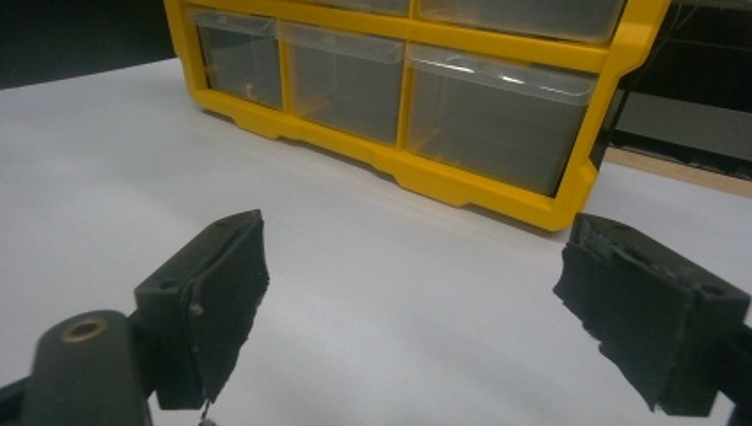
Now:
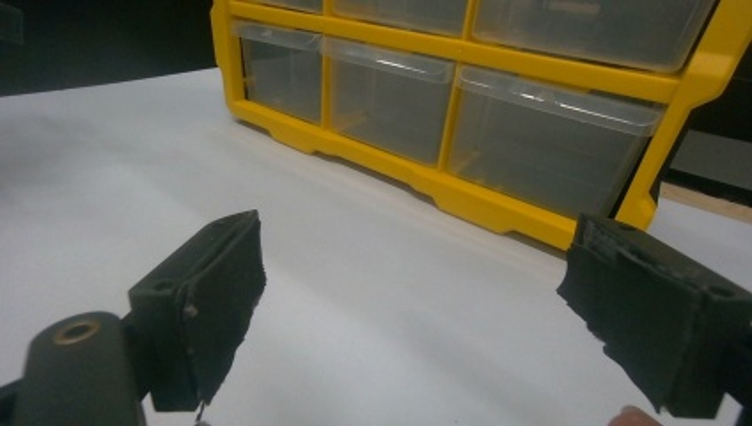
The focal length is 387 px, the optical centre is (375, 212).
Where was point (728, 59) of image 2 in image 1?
[648, 28]
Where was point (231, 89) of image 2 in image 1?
[192, 79]
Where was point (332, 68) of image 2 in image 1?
[289, 53]
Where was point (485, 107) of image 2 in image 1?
[436, 84]
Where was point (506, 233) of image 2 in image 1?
[464, 206]
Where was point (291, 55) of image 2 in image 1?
[249, 42]
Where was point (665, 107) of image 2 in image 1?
[597, 76]
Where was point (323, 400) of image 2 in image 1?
[284, 370]
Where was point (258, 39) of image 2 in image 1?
[214, 27]
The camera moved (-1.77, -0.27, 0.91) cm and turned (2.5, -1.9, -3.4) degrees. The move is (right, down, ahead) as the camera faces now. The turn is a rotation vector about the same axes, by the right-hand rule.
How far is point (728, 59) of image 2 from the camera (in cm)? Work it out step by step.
In image 1: (648, 28)
Lens distortion: small
With the camera's turn undone = (648, 28) rotated by (-2.5, 1.9, 3.4) degrees = (672, 61)
Parallax in x = 672 - 728 = -56 px
Pixels from centre = 672 - 375 = 297 px
Depth = (focal length · move right - pixels from centre · move ahead) / parallax = (387 · (-1.77) - 297 · 0.91) / (-56) = (-684.99 - 270.27) / (-56) = -955.26 / (-56) = 17.1 cm
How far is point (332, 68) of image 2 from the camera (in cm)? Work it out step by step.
In image 1: (289, 53)
Lens distortion: small
With the camera's turn undone = (289, 53) rotated by (-2.5, 1.9, 3.4) degrees = (313, 69)
Parallax in x = 313 - 332 = -19 px
Pixels from centre = 313 - 375 = -62 px
Depth = (focal length · move right - pixels from centre · move ahead) / parallax = (387 · (-1.77) - (-62) · 0.91) / (-19) = (-684.99 - (-56.42)) / (-19) = -628.57 / (-19) = 33.1 cm
